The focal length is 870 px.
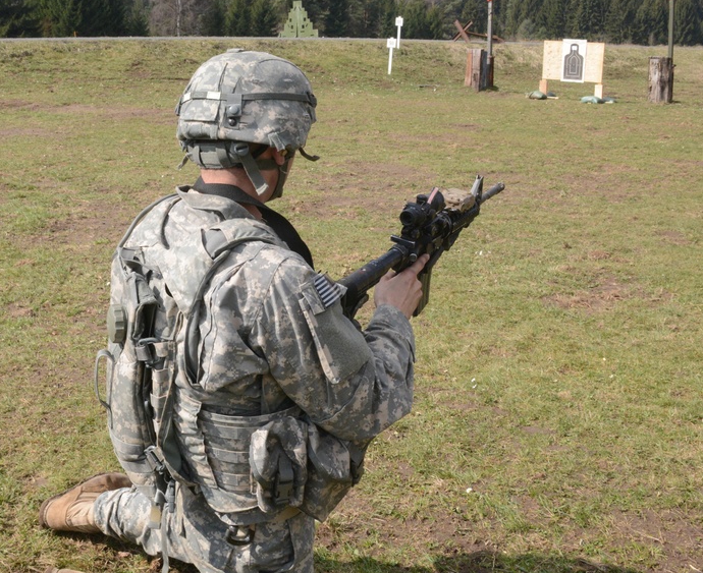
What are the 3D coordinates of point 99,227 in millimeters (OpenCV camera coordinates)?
(-2944, -689, 10161)

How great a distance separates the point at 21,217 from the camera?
1047 centimetres

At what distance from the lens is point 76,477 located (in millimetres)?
4866

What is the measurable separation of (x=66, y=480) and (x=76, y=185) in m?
8.15

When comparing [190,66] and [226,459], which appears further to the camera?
[190,66]

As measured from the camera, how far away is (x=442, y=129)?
59.1 ft

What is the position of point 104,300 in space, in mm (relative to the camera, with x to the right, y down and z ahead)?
(-2208, 128, 7769)

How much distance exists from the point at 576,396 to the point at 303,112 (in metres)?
3.52

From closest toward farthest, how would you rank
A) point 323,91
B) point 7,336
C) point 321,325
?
point 321,325 → point 7,336 → point 323,91

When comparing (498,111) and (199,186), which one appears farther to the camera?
(498,111)

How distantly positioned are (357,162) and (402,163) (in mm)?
757

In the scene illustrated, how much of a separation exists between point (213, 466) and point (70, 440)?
100 inches

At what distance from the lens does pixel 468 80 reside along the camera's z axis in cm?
2750

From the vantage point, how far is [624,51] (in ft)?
132

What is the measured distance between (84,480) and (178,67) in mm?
24214

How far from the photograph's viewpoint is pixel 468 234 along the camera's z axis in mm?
10231

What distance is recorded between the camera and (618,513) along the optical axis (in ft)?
15.2

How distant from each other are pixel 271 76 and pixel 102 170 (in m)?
10.7

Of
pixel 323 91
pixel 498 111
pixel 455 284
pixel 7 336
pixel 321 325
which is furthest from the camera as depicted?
pixel 323 91

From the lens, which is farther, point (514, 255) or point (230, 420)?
point (514, 255)

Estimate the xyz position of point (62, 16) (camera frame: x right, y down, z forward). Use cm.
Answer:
(-1391, -1300, 4207)

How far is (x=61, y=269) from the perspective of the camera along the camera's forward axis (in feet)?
28.2

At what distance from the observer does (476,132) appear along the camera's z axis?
17738 mm
